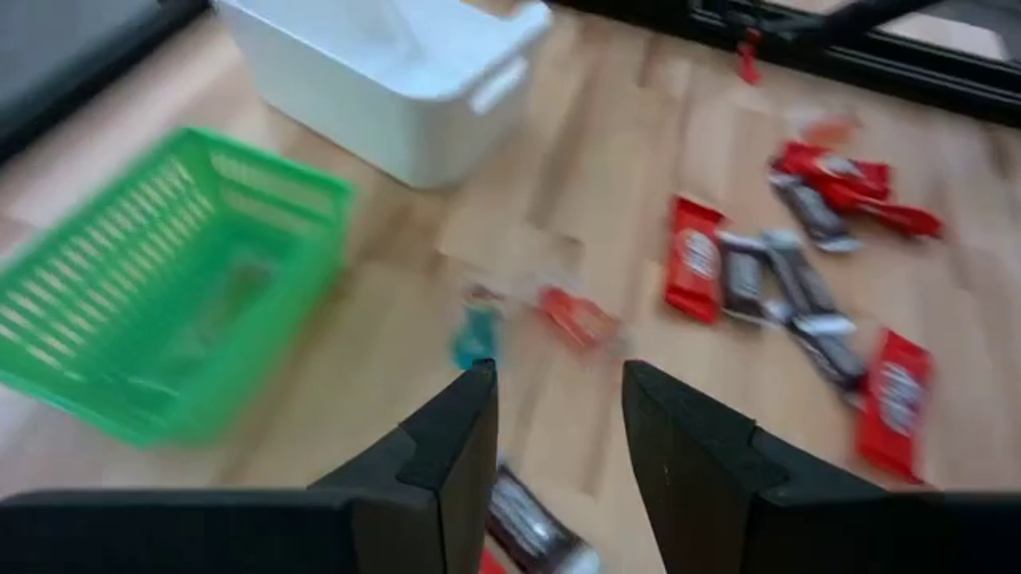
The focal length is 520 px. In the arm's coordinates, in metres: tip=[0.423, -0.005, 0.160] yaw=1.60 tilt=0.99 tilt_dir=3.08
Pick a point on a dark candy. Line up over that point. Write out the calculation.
Dark candy: at (535, 534)
Where the gripper would land: (494, 533)
Gap right in the picture ≈ 0.019 m
Gap up in the picture ≈ -0.001 m
Picture right, in the arm's axes = (cos(yaw), sin(yaw)) = (cos(1.60), sin(1.60)) = (-0.029, 1.000)
Picture up, in the arm's axes = (-sin(yaw), cos(yaw)) = (-1.000, -0.029)
Move = gap right * picture right + gap up * picture up = 0.019 * (-0.029, 1.000) + (-0.001) * (-1.000, -0.029) = (0.000, 0.019) m
New position = tip + move = (0.423, -0.005) + (0.000, 0.019) = (0.423, 0.014) m
Length of the move = sqrt(0.000^2 + 0.019^2) = 0.019 m
Lined up before moving (within 0.02 m)? 0.019 < 0.02, so yes
